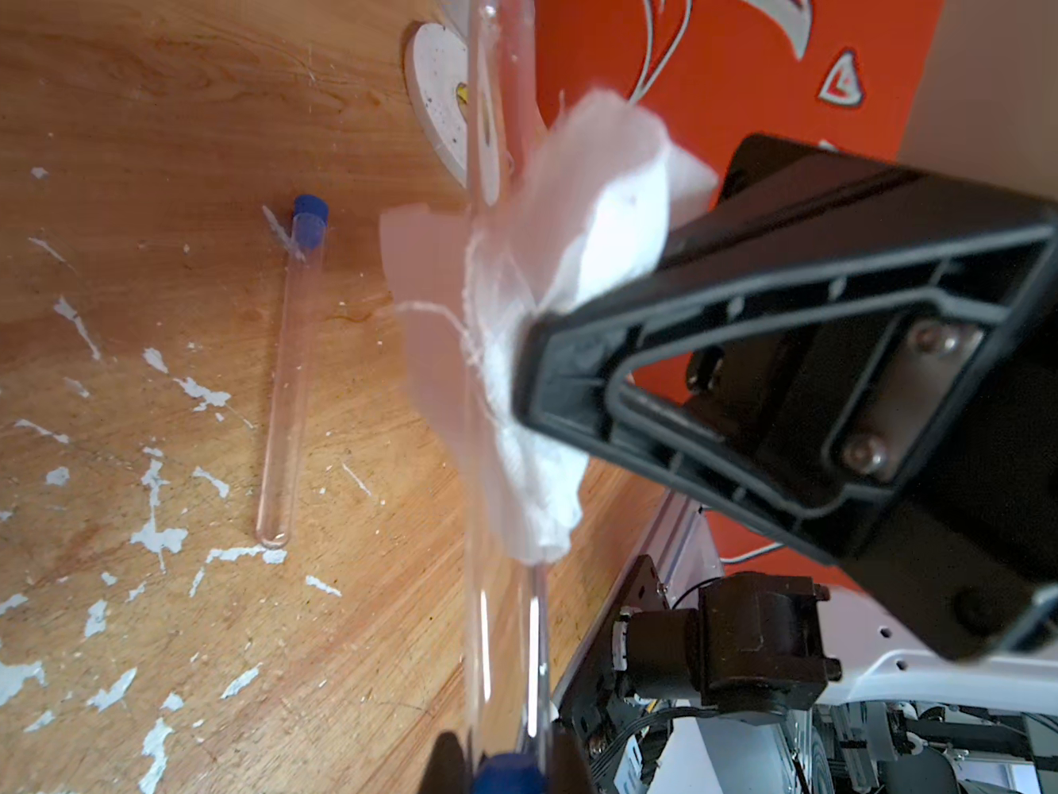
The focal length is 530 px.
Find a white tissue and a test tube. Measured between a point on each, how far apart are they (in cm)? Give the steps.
White tissue: pixel (575, 234), depth: about 7.2 cm
Test tube: pixel (310, 211), depth: about 25.8 cm
Offset across the image: about 13.6 cm
Depth offset = 25.8 - 7.2 = 18.6 cm
Straight-line distance = sqrt(offset across the image^2 + depth offset^2) = sqrt(13.6^2 + 18.6^2) = 23.0 cm
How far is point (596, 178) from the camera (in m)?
0.072
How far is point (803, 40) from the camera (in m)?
0.498
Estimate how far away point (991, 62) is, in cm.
10.1
